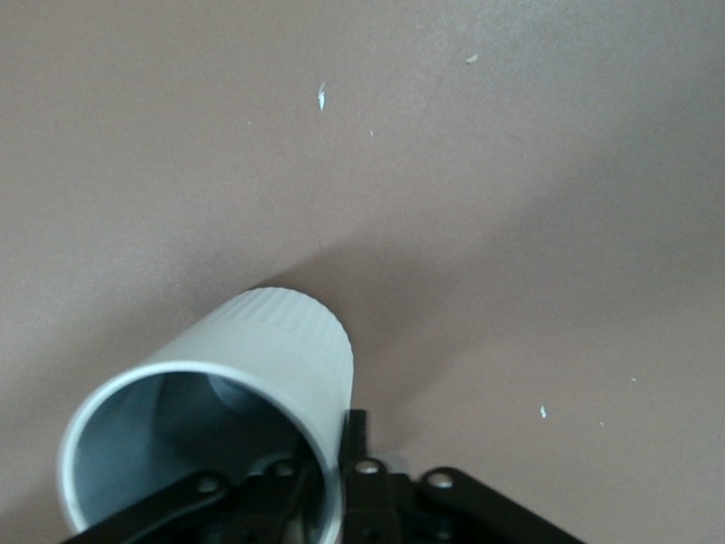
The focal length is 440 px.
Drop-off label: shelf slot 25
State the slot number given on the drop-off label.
Slot 25
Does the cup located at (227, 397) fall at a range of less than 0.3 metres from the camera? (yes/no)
yes
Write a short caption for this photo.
Robot gripper at a white cylindrical container
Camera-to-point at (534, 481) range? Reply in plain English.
The point at (534, 481) lies at roughly 0.228 metres from the camera.
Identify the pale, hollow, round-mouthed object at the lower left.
It looks like a white plastic cup or cap with a ridged end.
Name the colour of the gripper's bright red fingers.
They're black, not red.
